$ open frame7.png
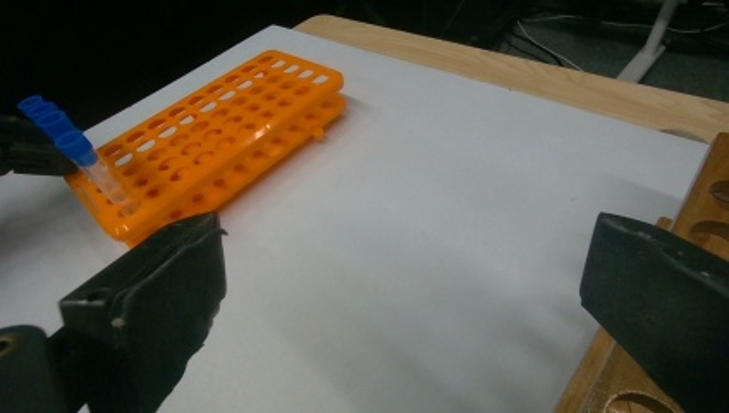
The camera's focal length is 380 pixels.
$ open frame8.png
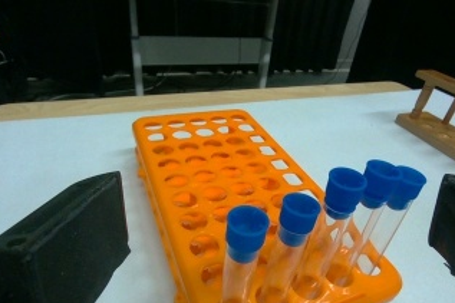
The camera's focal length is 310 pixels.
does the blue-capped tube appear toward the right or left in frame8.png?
right
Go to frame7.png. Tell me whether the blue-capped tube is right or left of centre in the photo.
left
